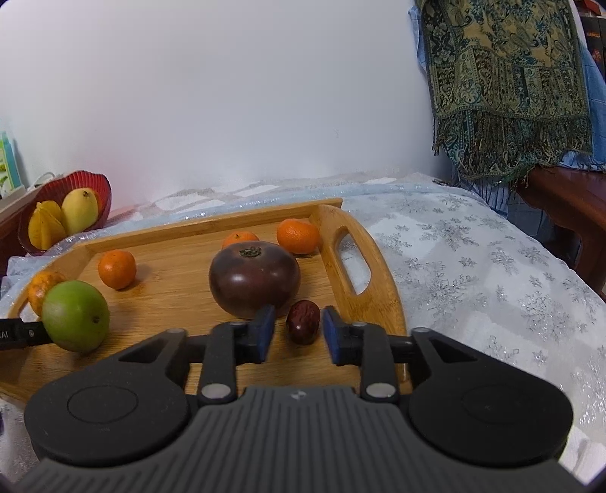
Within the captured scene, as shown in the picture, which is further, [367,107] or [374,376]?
[367,107]

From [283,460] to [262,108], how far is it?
608 mm

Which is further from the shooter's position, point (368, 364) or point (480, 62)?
point (480, 62)

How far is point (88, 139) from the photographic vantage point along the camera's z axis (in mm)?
520

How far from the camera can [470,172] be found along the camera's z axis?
459 millimetres

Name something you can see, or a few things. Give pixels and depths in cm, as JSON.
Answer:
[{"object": "snowflake-patterned cloth", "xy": [474, 273], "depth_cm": 22.8}, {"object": "purple fruit", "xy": [255, 279], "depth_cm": 17.7}, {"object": "fringed shawl", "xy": [504, 83], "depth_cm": 42.3}]

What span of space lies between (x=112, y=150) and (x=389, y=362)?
72.1 cm

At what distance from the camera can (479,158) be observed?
457 millimetres

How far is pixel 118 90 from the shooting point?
18.83 inches

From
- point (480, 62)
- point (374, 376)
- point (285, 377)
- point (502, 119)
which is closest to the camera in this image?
point (374, 376)

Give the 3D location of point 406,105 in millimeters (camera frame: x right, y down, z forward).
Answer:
(243, -315, 561)

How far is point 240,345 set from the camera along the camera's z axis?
3.59 inches

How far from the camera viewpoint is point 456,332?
0.174 meters

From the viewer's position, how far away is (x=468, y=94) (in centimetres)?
41.7

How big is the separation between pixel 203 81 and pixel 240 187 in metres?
0.251

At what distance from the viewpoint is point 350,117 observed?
0.571m

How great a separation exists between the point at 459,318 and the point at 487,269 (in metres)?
0.083

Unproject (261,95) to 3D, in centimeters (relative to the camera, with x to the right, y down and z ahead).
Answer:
(-8.1, -30.9, 53.4)
